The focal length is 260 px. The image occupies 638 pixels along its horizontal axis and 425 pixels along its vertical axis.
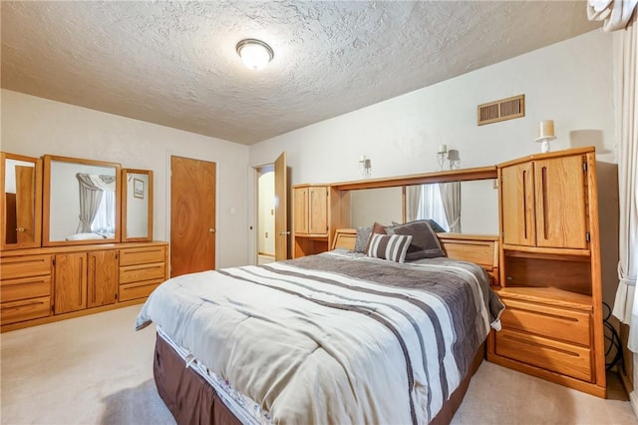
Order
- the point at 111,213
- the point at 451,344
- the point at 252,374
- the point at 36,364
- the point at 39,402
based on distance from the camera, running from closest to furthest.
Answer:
the point at 252,374 < the point at 451,344 < the point at 39,402 < the point at 36,364 < the point at 111,213

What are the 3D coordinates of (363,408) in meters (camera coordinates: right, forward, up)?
(0.13, 0.76, -0.57)

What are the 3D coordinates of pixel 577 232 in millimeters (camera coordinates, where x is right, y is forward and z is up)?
(1731, 1749, -137)

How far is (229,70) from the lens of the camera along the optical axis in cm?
245

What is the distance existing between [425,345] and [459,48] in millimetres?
2331

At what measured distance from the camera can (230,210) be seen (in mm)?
4773

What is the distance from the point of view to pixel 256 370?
859 millimetres

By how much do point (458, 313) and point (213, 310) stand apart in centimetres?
126

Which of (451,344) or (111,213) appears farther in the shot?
(111,213)

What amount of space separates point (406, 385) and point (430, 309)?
0.40m

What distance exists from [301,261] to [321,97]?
6.31 ft

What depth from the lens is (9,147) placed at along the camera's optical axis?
2891 mm

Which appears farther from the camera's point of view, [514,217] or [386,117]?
[386,117]

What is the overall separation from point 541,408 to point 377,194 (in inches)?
89.0

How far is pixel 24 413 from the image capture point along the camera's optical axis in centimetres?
153

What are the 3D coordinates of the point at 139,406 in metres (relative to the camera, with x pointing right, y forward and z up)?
(-1.10, 1.60, -1.19)

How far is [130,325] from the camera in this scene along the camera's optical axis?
2.76 m

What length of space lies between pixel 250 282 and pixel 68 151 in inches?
133

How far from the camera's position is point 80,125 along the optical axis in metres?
3.31

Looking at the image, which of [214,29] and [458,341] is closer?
[458,341]

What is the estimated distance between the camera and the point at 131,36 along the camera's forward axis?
78.9 inches

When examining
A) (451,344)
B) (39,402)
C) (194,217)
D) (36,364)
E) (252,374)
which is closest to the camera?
(252,374)

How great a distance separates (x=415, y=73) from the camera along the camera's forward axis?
101 inches
